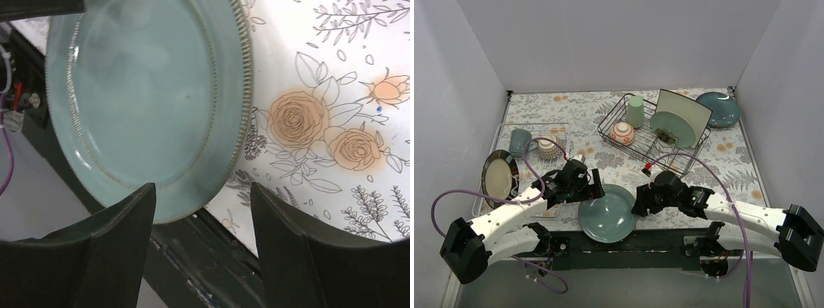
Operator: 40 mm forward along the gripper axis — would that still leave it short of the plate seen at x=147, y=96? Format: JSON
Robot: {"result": true}
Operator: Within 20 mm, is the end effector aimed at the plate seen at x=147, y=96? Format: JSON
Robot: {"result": false}
